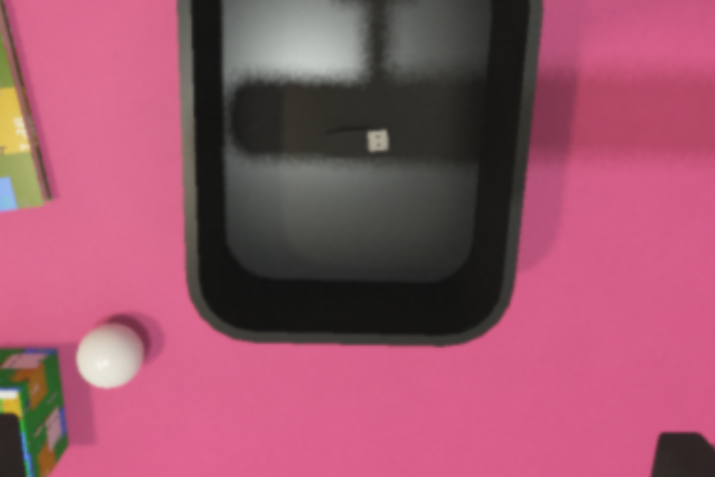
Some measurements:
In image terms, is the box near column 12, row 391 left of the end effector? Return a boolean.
True
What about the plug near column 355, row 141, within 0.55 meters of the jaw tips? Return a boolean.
True
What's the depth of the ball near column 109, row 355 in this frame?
0.397 meters
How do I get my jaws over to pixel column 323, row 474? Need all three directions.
0.020 meters left, 0.243 meters down, 0.302 meters forward
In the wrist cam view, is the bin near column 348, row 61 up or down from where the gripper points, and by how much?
0.046 meters up
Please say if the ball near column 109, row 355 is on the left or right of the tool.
Left
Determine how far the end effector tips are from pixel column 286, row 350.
0.340 meters
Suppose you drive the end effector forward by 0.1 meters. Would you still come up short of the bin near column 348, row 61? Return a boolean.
True
